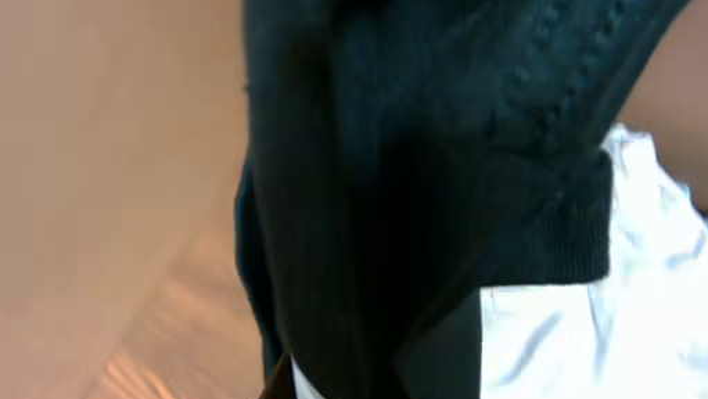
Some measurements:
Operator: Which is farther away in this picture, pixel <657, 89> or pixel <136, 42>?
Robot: pixel <136, 42>
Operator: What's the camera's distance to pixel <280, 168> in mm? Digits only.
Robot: 103
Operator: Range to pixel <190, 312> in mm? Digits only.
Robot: 491
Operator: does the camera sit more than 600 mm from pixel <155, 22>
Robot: Nope
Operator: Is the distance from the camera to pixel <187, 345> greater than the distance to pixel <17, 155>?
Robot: Yep
